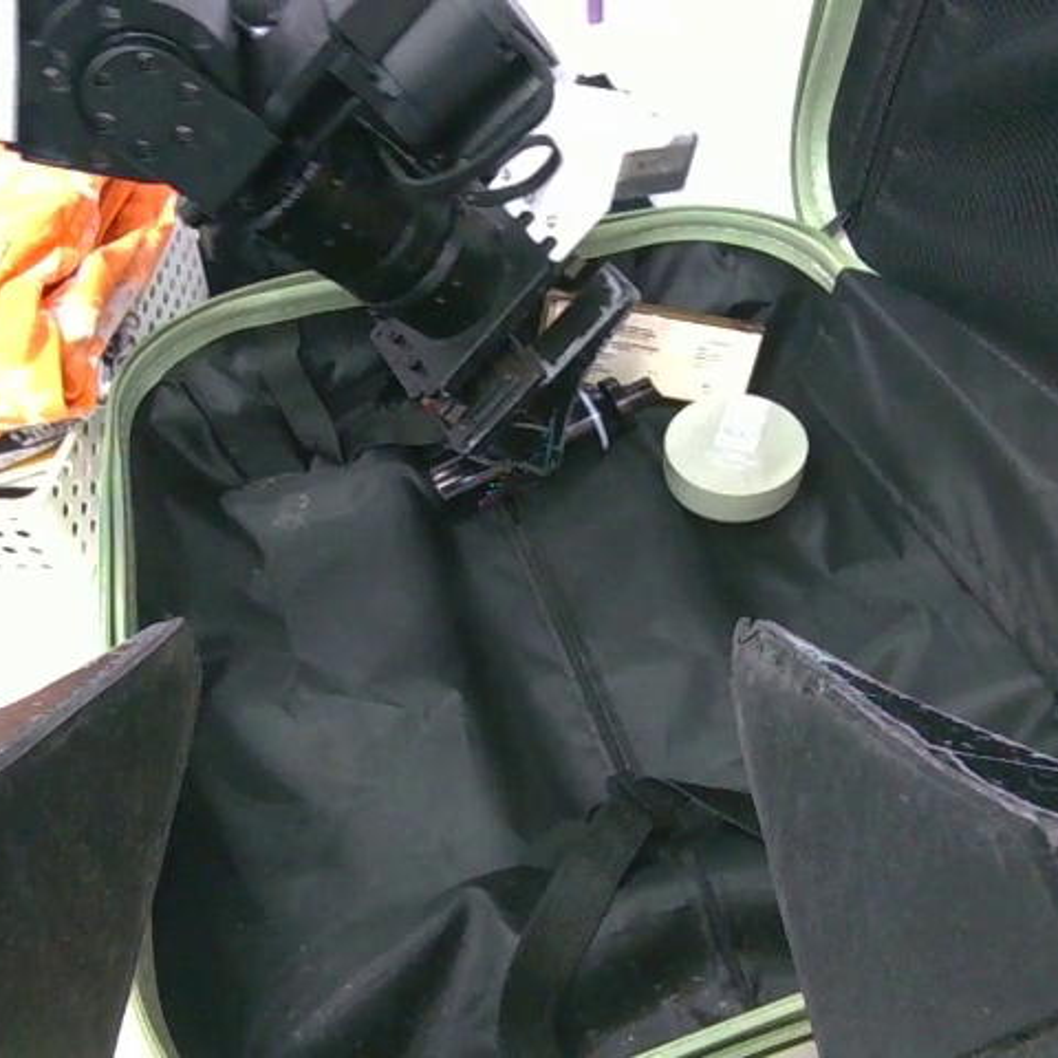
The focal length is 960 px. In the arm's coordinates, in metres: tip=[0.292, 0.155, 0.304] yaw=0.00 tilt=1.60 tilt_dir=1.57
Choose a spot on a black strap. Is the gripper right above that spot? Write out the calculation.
Black strap: at (649, 805)
Going straight down, the gripper lands at: (486, 1045)
Offset right in the image ≈ 0.071 m
Offset up in the image ≈ 0.095 m
Image right, in the arm's axes = (cos(yaw), sin(yaw)) = (cos(0.00), sin(0.00)) = (1.000, 0.000)
Image up, in the arm's axes = (-sin(yaw), cos(yaw)) = (0.000, 1.000)
Move = offset right × image right + offset up × image up = 0.071 × (1.000, 0.000) + 0.095 × (0.000, 1.000) = (0.071, 0.095) m
New position = tip + move = (0.292, 0.155) + (0.071, 0.095) = (0.363, 0.250) m
Distance to move = √(0.071² + 0.095²) = 0.119 m
Lined up (within 0.02 m)? 0.119 ≥ 0.02, so no
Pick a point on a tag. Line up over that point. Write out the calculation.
Tag: at (686, 351)
Going straight down, the gripper lands at: (486, 1045)
Offset right in the image ≈ 0.120 m
Offset up in the image ≈ 0.355 m
Image right, in the arm's axes = (cos(yaw), sin(yaw)) = (cos(0.00), sin(0.00)) = (1.000, 0.000)
Image up, in the arm's axes = (-sin(yaw), cos(yaw)) = (0.000, 1.000)
Move = offset right × image right + offset up × image up = 0.120 × (1.000, 0.000) + 0.355 × (0.000, 1.000) = (0.120, 0.355) m
New position = tip + move = (0.292, 0.155) + (0.120, 0.355) = (0.412, 0.510) m
Distance to move = √(0.120² + 0.355²) = 0.375 m
Lined up already (within 0.02 m)? 0.375 ≥ 0.02, so no
